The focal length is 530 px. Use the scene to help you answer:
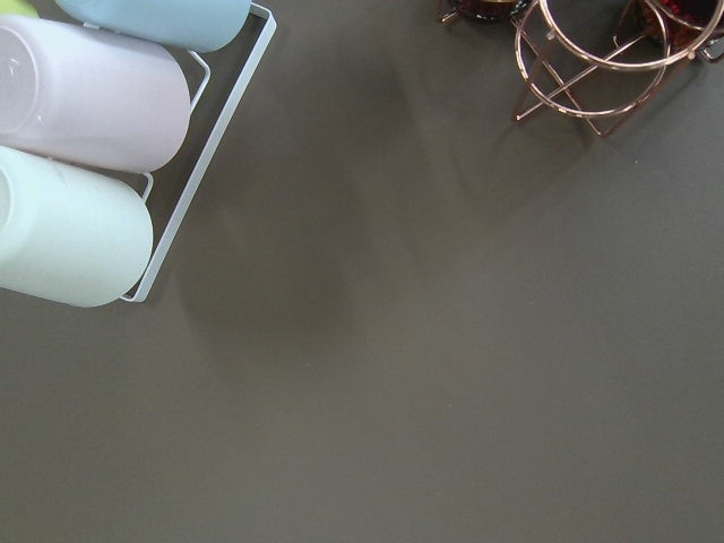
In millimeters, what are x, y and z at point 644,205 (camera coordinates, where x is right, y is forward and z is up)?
(189, 352, 46)

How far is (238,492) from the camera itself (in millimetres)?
378

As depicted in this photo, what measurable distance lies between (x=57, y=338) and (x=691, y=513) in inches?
18.26

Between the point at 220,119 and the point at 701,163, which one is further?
the point at 220,119

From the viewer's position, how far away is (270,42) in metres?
0.402

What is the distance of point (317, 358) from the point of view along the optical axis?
1.240 ft

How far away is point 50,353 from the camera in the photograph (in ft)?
1.335

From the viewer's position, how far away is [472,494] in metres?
0.354

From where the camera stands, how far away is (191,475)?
384mm

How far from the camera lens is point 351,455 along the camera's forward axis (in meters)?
0.369

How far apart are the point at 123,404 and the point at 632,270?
376 millimetres

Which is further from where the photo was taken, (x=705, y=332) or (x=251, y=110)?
(x=251, y=110)

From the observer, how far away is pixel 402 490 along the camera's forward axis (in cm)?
36.1

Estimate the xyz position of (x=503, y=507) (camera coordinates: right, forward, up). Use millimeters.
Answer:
(94, 350, -155)

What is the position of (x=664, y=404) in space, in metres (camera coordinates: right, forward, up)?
(0.196, 0.341, -0.084)

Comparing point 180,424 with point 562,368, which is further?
point 180,424

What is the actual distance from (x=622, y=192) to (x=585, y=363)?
11.8cm

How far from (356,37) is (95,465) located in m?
0.376

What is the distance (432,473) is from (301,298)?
0.500ft

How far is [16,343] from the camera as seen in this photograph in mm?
411

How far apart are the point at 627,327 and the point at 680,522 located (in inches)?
4.99
